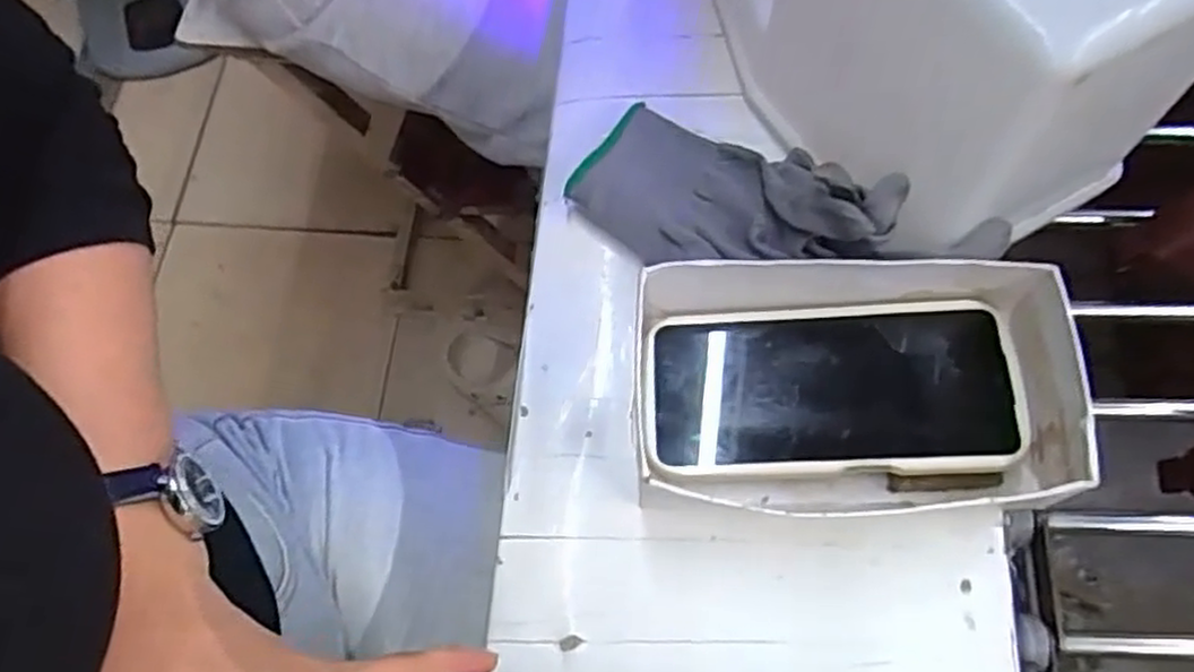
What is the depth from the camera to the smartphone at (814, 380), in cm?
38.7
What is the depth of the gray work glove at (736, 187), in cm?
42.0
